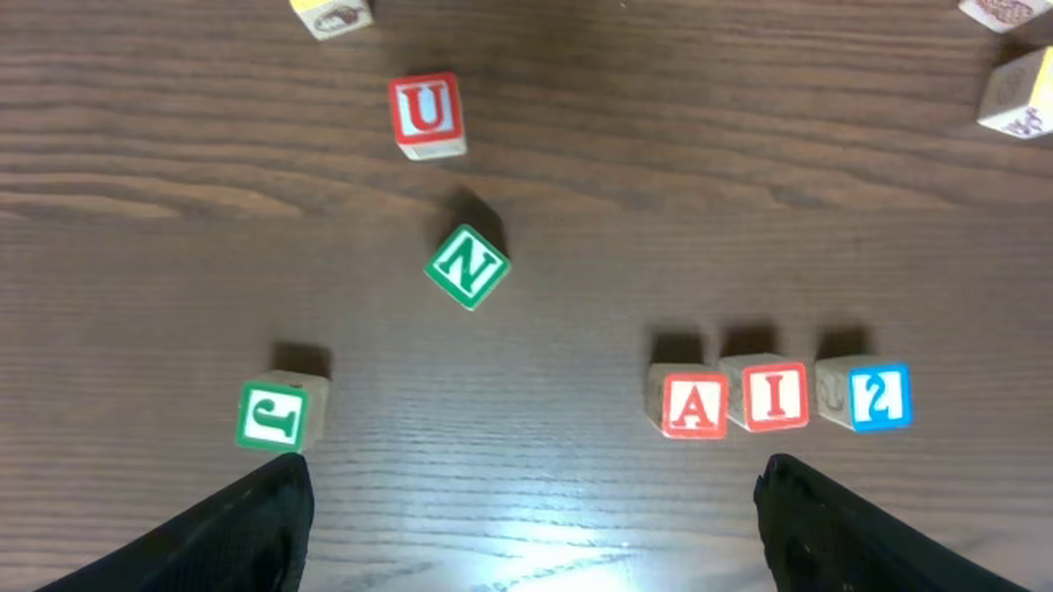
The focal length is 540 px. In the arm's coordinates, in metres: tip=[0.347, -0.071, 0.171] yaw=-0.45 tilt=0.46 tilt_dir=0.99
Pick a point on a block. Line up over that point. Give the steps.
Block: pixel (425, 96)
Going straight down, the gripper lands at: (505, 360)
Offset right in the picture ~ -0.038 m
Offset up in the picture ~ 0.122 m
Picture right, in the arm's axes = (cos(yaw), sin(yaw)) = (cos(-0.45), sin(-0.45)) = (0.900, -0.435)
Picture up, in the arm's axes = (-sin(yaw), cos(yaw)) = (0.435, 0.900)
Move = offset right * picture right + offset up * picture up = -0.038 * (0.900, -0.435) + 0.122 * (0.435, 0.900) = (0.019, 0.126) m
Target = tip + move = (0.347, -0.071) + (0.019, 0.126) = (0.366, 0.055) m
Length of the move = sqrt(0.019**2 + 0.126**2) = 0.127 m
Already lined up (within 0.02 m)? 0.127 >= 0.02, so no
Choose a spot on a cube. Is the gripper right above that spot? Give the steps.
Cube: pixel (283, 395)
Going straight down, the gripper lands at: (505, 360)
Offset right in the picture ~ -0.100 m
Offset up in the picture ~ -0.014 m
Picture right, in the arm's axes = (cos(yaw), sin(yaw)) = (cos(-0.45), sin(-0.45)) = (0.900, -0.435)
Picture up, in the arm's axes = (-sin(yaw), cos(yaw)) = (0.435, 0.900)
Move = offset right * picture right + offset up * picture up = -0.100 * (0.900, -0.435) + (-0.014) * (0.435, 0.900) = (-0.096, 0.031) m
Target = tip + move = (0.347, -0.071) + (-0.096, 0.031) = (0.251, -0.040) m
Length of the move = sqrt((-0.096)**2 + 0.031**2) = 0.101 m
Lined up (within 0.02 m)? 0.101 >= 0.02, so no
